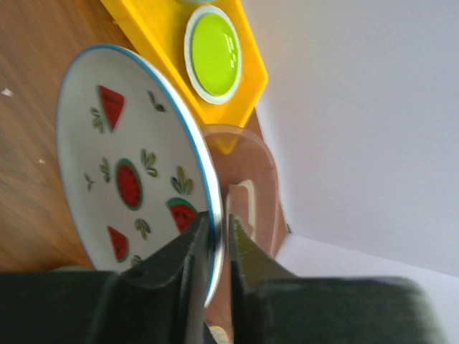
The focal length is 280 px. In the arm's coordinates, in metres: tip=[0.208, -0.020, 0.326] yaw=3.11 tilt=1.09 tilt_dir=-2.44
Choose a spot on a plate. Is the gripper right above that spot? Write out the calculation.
Plate: at (139, 175)
Going straight down, the gripper lands at: (1, 162)
Offset right in the picture ≈ 0.014 m
Offset up in the picture ≈ 0.011 m (measured in the arm's xy plane; from this camera angle, the point appears below the landing spot)
Picture right, in the arm's axes = (cos(yaw), sin(yaw)) = (cos(3.11), sin(3.11)) = (-1.000, 0.032)
Picture up, in the arm's axes = (-sin(yaw), cos(yaw)) = (-0.032, -1.000)
Move = offset right · picture right + offset up · picture up = 0.014 · (-1.000, 0.032) + 0.011 · (-0.032, -1.000) = (-0.014, -0.011) m
New position = tip + move = (0.208, -0.020) + (-0.014, -0.011) = (0.194, -0.031) m
Length of the move = √((-0.014)² + (-0.011)²) = 0.018 m
Lined up (within 0.02 m)? 0.018 < 0.02, so yes
